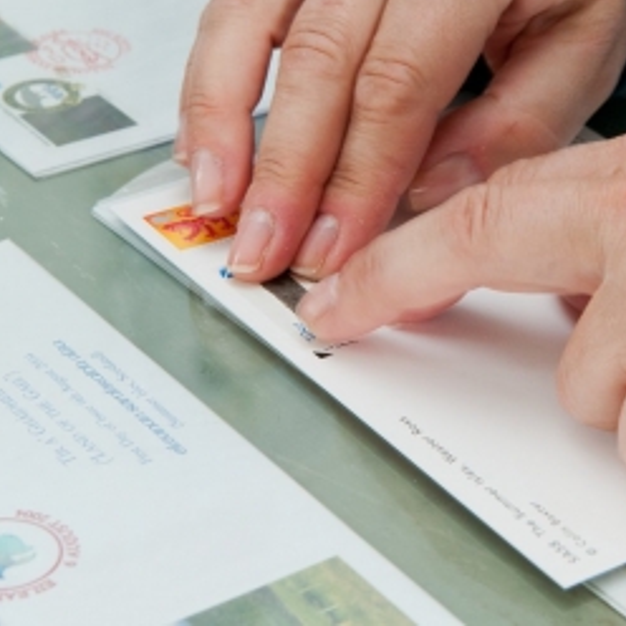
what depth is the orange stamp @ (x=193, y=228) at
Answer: About 0.654 meters.
